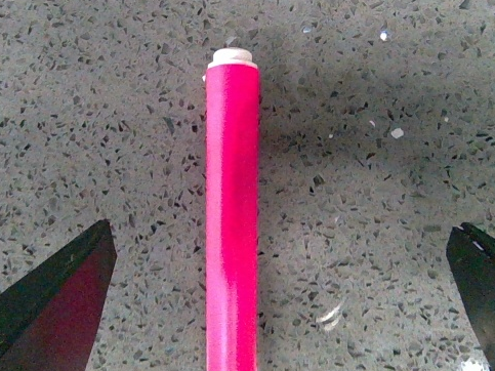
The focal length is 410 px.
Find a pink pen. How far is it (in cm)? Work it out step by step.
Pixel: (232, 75)
Opposite edges: (206, 215), (256, 215)
Apparent size = 256 - 206 = 50 px
Physical size ≈ 1.4 cm
Distance = focal length × physical size / apparent size = 410 × 1.4 / 50 = 11.5 cm
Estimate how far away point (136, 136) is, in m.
0.132
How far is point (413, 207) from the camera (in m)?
0.122
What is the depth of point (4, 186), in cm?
13.7
